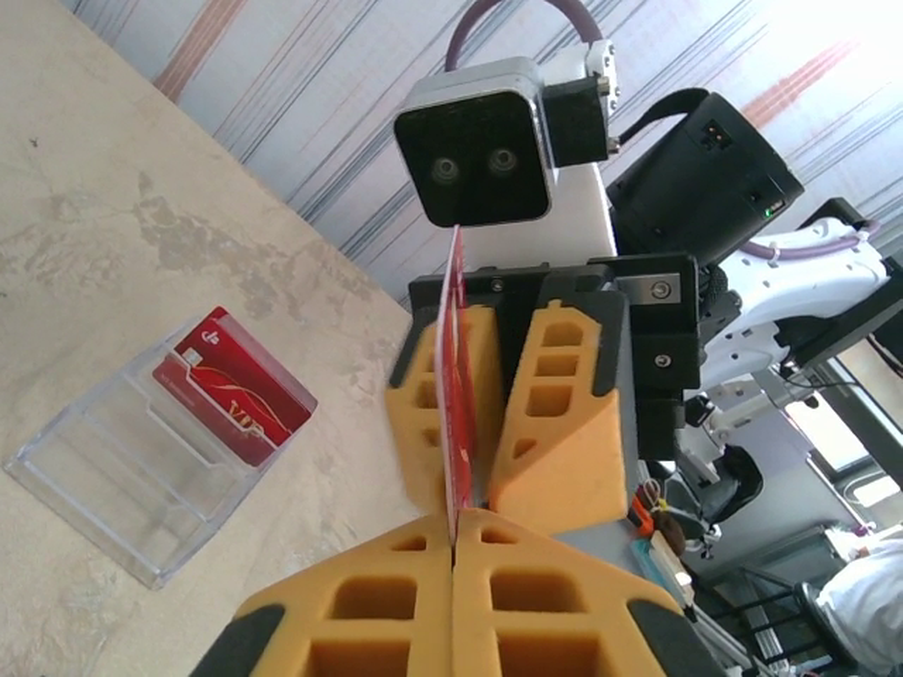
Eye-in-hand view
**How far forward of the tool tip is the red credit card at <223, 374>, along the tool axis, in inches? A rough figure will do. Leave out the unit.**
9

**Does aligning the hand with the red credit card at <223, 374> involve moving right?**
no

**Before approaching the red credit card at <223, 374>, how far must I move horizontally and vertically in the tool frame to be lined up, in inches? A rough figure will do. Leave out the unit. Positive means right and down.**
[-6, 4]

